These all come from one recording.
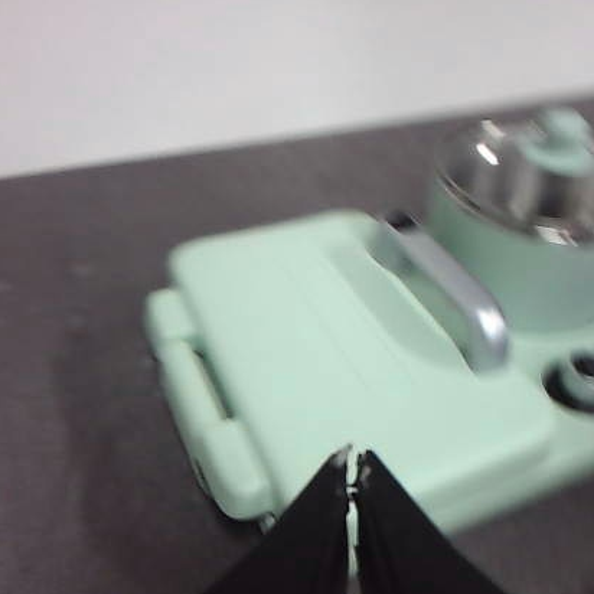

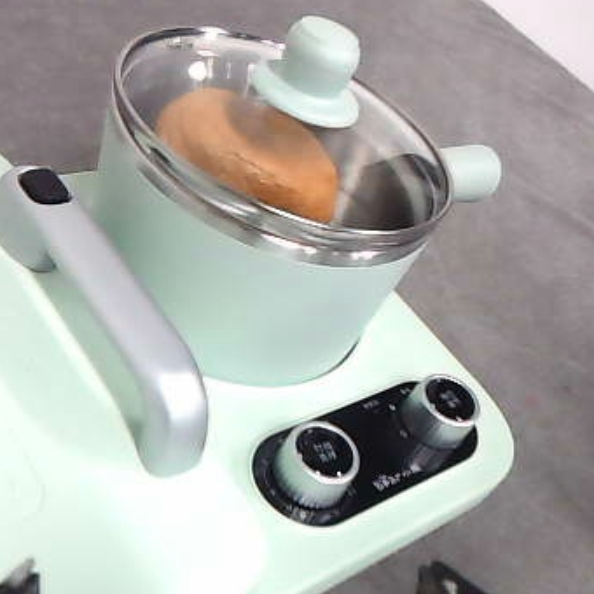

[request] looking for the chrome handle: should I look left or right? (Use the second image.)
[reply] left
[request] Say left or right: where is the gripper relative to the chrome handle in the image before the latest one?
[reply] left
